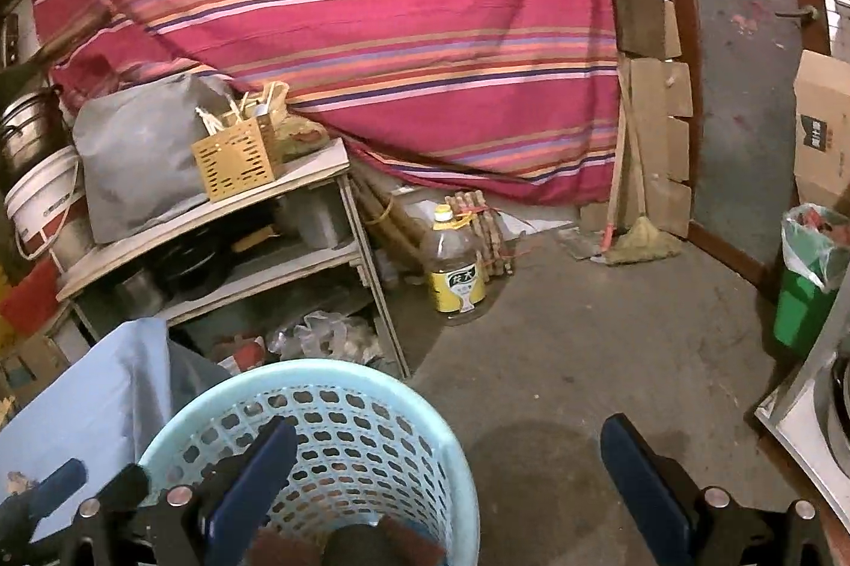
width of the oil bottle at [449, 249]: 149 mm
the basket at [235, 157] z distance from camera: 575 mm
